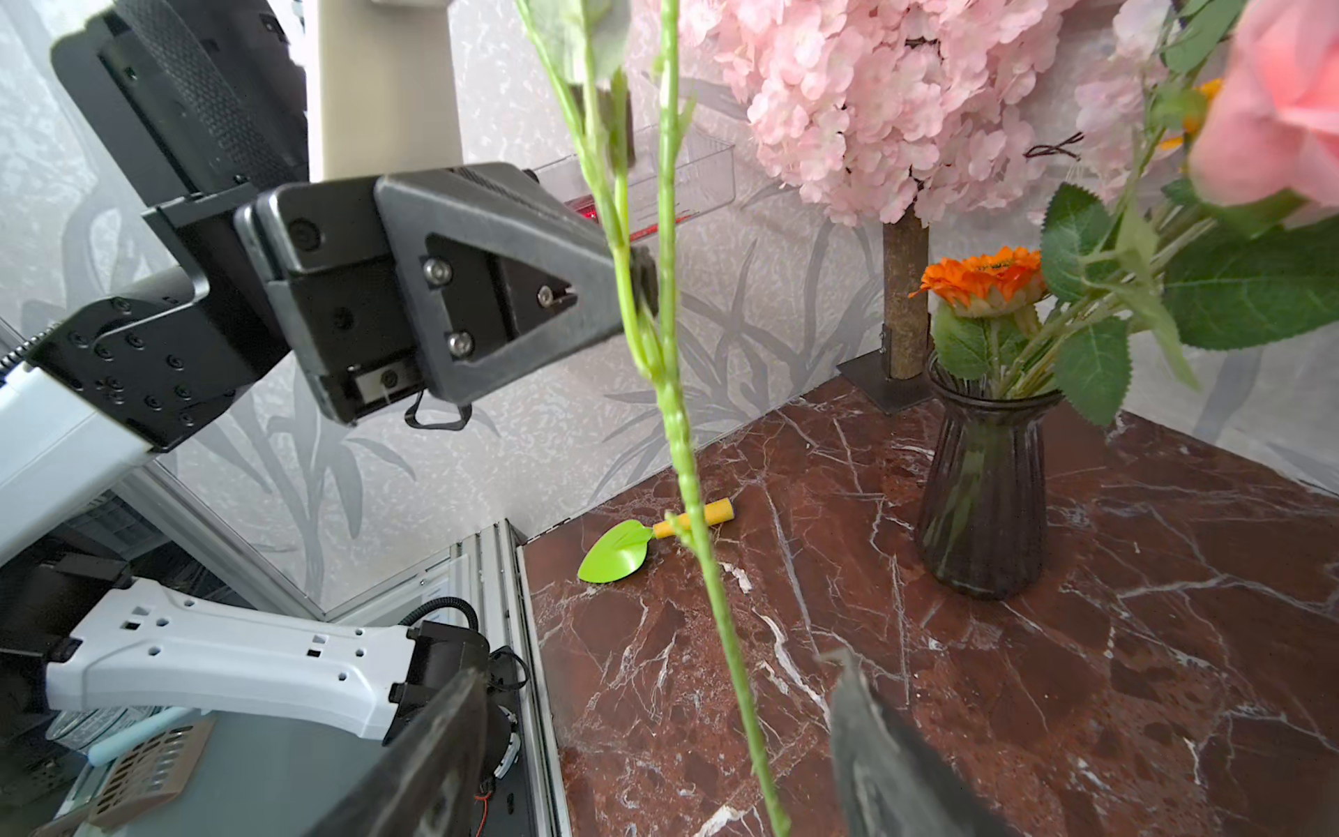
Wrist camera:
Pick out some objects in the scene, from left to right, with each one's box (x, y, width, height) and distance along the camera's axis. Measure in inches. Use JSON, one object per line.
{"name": "beige plastic basket", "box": [88, 717, 125, 114], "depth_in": 21.5}
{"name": "green toy shovel", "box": [578, 499, 156, 84], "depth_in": 22.9}
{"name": "pink blossom tree", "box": [681, 0, 396, 224], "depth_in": 17.0}
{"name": "dark glass vase", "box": [915, 354, 147, 245], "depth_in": 15.4}
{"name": "orange flower", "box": [916, 246, 129, 72], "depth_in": 11.8}

